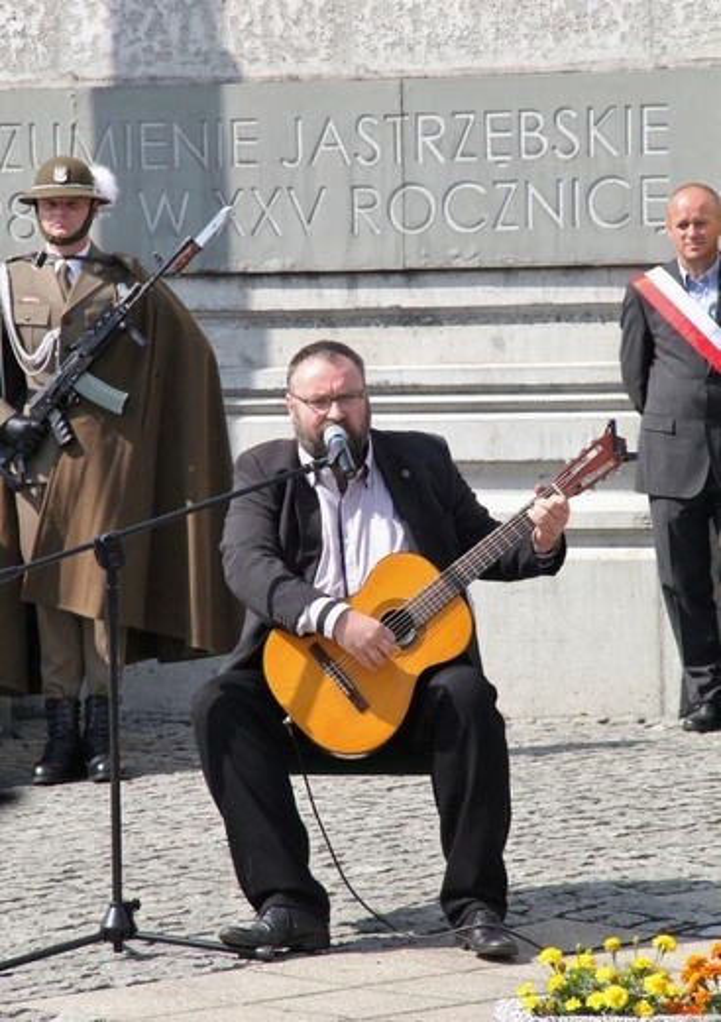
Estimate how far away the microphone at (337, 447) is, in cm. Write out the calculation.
Opposite edges: (333, 423), (347, 478)
Physical size parallel to the image plane ≈ 13.1 cm
Apparent size = √((347 - 333)² + (478 - 423)²) = 57 px
Focal length ≈ 4310 px
Distance from the camera = focal length · physical size / apparent size = 4310 · 13.1 / 57 = 990.5 cm
